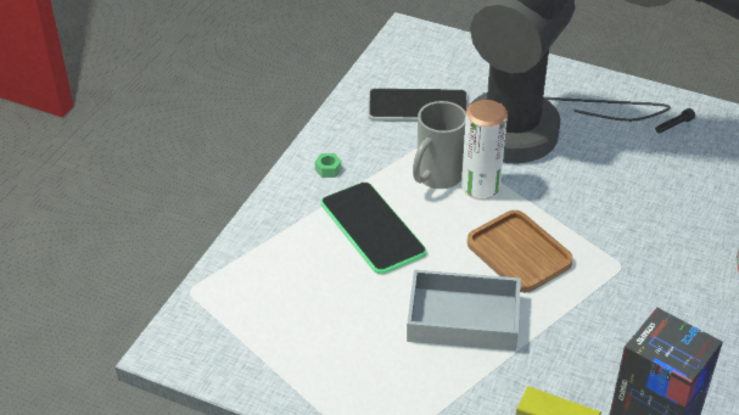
how far away is the box seen at (660,396) from the camera in this shot 1.22 m
how far away is the tray seen at (464,309) from the camera in this shot 1.49 m
how far away is the bolt seen at (676,121) from the camera in this shot 1.74 m
how far away is the can seen at (483,149) from the camera in this shot 1.57 m
how far away is the surface at (514,87) from the camera in this shot 1.63 m
how far away is the surface at (463,164) from the camera in this shot 1.62 m
